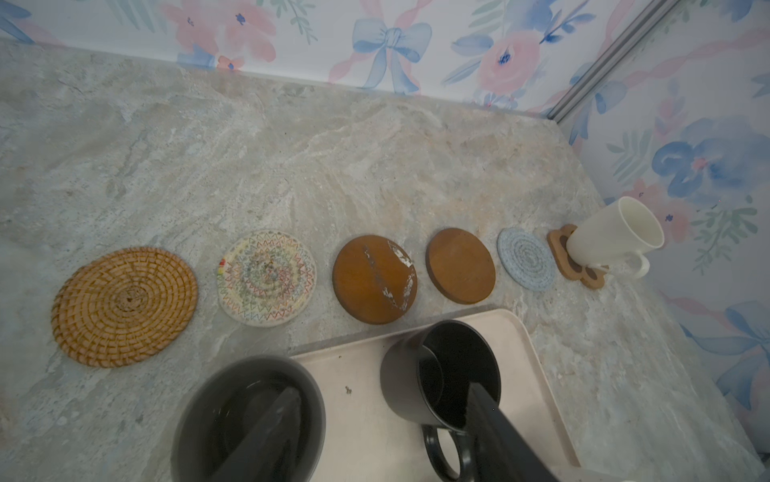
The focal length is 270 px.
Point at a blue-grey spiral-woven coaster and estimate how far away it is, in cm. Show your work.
Pixel: (525, 258)
Endpoints: (500, 232), (551, 283)
Size in pixels = √((551 − 500)² + (283 − 232)²) = 72 px
Real size ≈ 11.1 cm
Depth = focal length × real size ÷ size in pixels = 270 × 11.1 ÷ 72 = 41.6 cm
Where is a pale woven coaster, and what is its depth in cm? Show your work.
Pixel: (267, 277)
Endpoints: (266, 229), (266, 326)
Size in pixels = 326 − 229 = 97 px
Real size ≈ 10.5 cm
Depth = focal length × real size ÷ size in pixels = 270 × 10.5 ÷ 97 = 29.2 cm
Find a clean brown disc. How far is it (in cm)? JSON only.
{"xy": [460, 265], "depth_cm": 38.6}
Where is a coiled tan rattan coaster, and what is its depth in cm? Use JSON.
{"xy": [124, 306], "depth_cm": 25.2}
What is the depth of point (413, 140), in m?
0.485
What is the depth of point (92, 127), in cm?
31.9
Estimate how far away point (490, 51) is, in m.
0.537
